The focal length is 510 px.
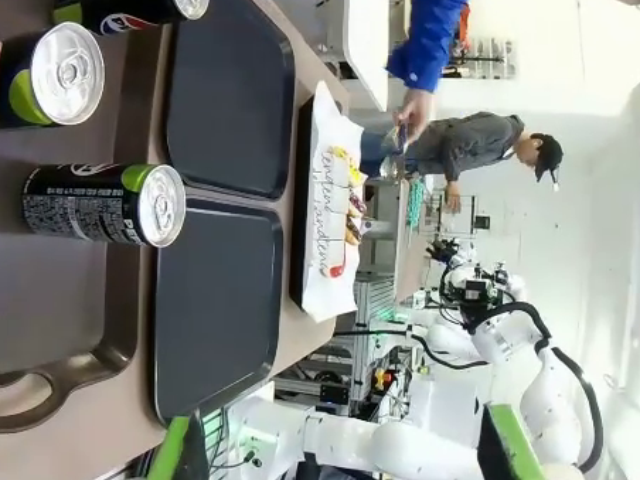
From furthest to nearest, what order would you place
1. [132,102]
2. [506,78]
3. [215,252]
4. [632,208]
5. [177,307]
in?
[506,78] > [632,208] > [215,252] > [177,307] > [132,102]

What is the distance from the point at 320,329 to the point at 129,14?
88.0 cm

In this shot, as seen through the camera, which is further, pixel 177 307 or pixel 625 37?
pixel 625 37

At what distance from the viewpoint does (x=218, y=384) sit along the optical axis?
65.4 cm

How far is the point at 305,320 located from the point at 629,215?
3675mm

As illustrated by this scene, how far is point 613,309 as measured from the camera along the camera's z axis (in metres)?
3.770

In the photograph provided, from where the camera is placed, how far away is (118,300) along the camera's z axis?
1.419 feet

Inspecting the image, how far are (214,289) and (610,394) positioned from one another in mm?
4055

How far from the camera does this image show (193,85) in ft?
1.798

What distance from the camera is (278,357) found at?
0.861 m

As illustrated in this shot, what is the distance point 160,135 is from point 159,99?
36 millimetres

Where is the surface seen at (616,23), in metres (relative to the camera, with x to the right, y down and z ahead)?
(2.552, -1.933, 3.664)

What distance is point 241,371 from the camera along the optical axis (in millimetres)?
721

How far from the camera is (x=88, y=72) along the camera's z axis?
0.781 feet

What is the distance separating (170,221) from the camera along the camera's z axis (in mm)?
316

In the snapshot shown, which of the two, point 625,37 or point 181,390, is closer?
point 181,390

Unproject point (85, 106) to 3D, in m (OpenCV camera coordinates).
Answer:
(-0.120, -0.069, 0.238)

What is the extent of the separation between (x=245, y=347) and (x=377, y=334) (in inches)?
89.79

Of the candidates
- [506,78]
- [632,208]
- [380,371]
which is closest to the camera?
[380,371]

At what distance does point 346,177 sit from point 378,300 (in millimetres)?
1917

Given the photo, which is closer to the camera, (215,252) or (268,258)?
(215,252)

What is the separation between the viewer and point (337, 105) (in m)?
1.016

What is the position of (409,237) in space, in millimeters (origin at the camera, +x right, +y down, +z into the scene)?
(512, -19, 2877)
